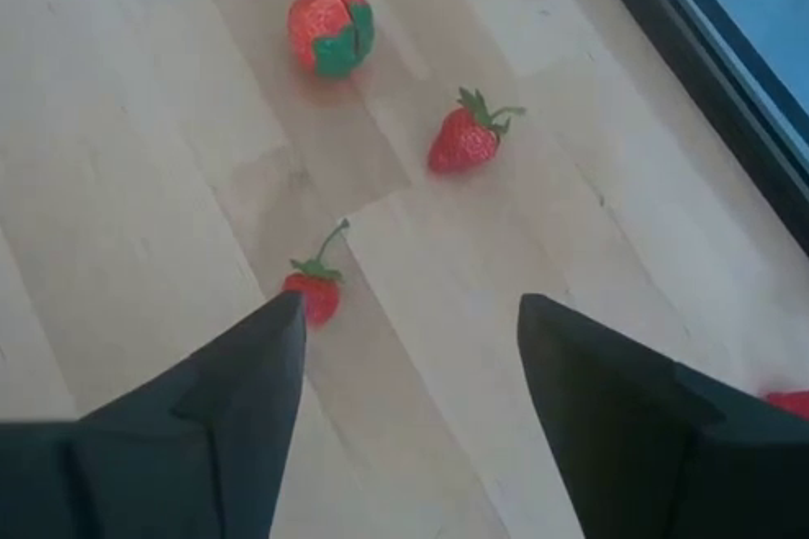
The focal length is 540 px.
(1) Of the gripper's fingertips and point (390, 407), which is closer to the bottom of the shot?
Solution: Point (390, 407).
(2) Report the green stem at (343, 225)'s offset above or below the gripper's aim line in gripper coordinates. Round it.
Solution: Down by 3 centimetres.
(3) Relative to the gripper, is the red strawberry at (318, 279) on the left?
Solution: Yes.
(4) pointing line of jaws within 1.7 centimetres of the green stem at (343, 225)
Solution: No.
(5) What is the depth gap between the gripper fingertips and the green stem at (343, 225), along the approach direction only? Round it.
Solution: About 16 centimetres.
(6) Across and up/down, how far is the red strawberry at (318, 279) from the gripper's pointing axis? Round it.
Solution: Left by 3 centimetres, down by 5 centimetres.
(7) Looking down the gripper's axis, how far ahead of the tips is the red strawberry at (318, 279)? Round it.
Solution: About 13 centimetres.
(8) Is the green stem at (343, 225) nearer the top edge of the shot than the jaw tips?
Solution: Yes.
